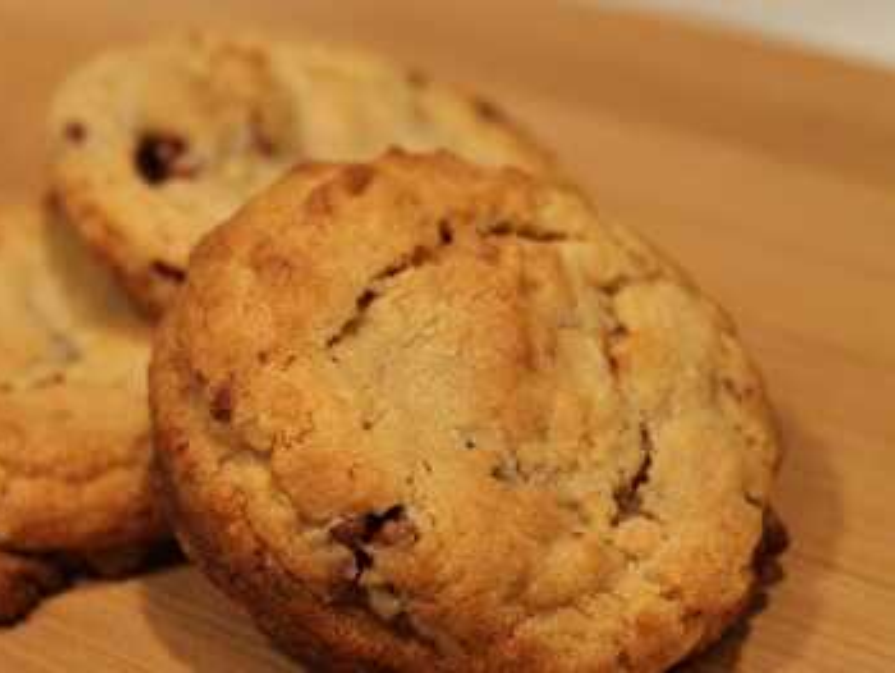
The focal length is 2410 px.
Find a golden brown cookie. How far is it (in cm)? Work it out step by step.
Position in the image: (236, 136)
Edge pixels: (52, 172), (492, 106)
Apparent span = √((492 - 52)² + (172 - 106)²) = 445 px
Real span ≈ 6.7 cm
Depth = focal length · real span / apparent span = 2410 · 6.7 / 445 = 36.3 cm
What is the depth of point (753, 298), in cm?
38.8
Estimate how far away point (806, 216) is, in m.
0.409
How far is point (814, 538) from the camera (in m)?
0.339
